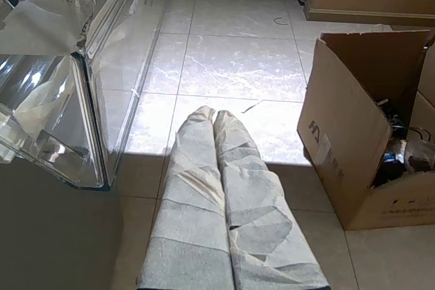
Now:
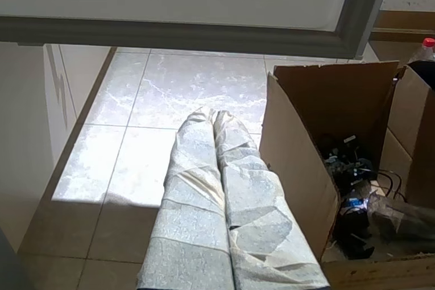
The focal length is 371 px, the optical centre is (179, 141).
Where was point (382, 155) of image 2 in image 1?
[412, 115]
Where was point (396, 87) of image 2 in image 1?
[427, 54]
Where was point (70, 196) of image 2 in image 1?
[135, 150]
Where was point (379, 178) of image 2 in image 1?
[409, 135]
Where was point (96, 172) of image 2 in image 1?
[155, 131]
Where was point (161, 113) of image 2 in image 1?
[207, 84]
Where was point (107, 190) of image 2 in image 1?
[167, 145]
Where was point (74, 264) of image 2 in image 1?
[146, 204]
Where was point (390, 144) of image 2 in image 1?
[420, 104]
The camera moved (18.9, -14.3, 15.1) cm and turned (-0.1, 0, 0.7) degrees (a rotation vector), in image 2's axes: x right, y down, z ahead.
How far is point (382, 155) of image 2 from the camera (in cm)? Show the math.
In image 1: (412, 115)
Lens distortion: small
Corrected for the turn = (412, 115) rotated by (0.1, 0, -0.7) degrees = (412, 112)
Parallax in y = 112 - 155 = -43 px
Pixels from centre = 112 - 141 = -29 px
Depth = (focal length * move down - pixels from centre * move ahead) / parallax = (371 * (-14.3) - (-29) * 15.1) / (-43) = (-5305.3 - (-437.9)) / (-43) = -4867.4 / (-43) = 113.2 cm
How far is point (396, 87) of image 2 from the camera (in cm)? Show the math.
In image 1: (427, 54)
Lens distortion: small
Corrected for the turn = (427, 54) rotated by (0.1, 0, -0.7) degrees = (426, 50)
Parallax in y = 50 - 87 = -37 px
Pixels from centre = 50 - 141 = -91 px
Depth = (focal length * move down - pixels from centre * move ahead) / parallax = (371 * (-14.3) - (-91) * 15.1) / (-37) = (-5305.3 - (-1374.1)) / (-37) = -3931.2 / (-37) = 106.2 cm
